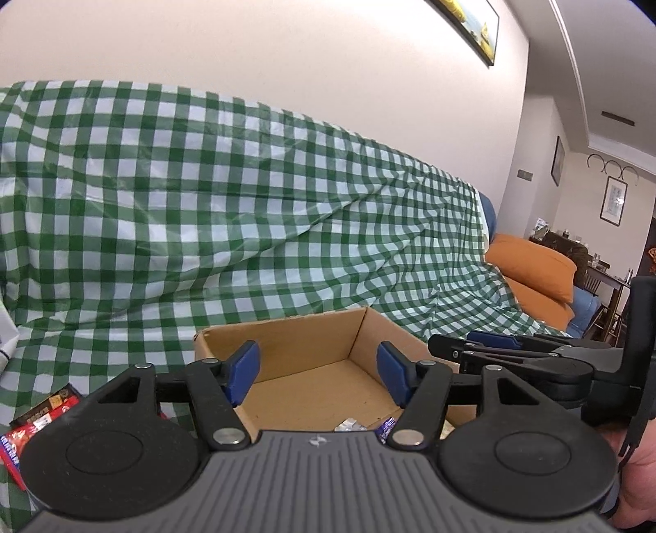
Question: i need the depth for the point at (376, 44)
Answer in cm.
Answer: 77.3 cm

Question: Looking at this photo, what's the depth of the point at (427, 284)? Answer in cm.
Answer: 95.7 cm

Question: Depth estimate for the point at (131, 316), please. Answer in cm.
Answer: 46.2 cm

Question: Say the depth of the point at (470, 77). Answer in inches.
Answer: 44.7 in

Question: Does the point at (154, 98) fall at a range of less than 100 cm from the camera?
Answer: yep

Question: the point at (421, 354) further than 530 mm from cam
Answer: nope

